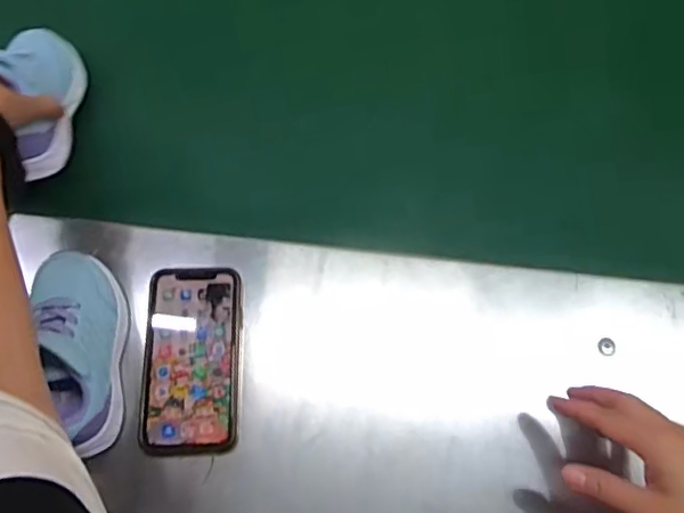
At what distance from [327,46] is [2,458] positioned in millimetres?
557

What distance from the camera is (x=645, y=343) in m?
0.540

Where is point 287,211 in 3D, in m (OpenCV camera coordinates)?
(-0.063, -0.052, 0.730)

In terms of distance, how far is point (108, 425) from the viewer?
0.502m

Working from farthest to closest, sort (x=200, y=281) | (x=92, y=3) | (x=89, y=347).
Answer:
(x=92, y=3) > (x=200, y=281) > (x=89, y=347)

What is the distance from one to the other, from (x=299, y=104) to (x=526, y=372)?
1.264ft

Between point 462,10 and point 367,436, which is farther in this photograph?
point 462,10

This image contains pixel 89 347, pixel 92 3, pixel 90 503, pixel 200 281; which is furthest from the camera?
pixel 92 3

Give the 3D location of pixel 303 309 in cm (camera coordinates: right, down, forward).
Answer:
(-3.4, 4.8, 57.0)

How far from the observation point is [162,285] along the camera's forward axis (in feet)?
1.784

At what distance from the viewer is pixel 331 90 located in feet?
2.393

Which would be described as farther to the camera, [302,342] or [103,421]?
[302,342]

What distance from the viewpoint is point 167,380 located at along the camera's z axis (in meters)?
0.519

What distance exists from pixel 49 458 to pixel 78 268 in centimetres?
24.3

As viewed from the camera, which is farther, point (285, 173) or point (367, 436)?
point (285, 173)

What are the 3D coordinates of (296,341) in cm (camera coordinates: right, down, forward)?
(-4.0, 7.5, 56.0)

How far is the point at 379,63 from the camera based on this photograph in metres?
0.730

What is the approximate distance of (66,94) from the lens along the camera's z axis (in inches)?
23.66

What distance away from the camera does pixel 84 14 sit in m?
0.686

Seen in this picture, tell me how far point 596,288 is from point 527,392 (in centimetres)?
11.1

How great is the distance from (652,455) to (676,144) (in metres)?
0.430

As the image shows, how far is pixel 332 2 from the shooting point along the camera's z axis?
2.322 ft

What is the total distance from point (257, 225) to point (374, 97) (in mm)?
202
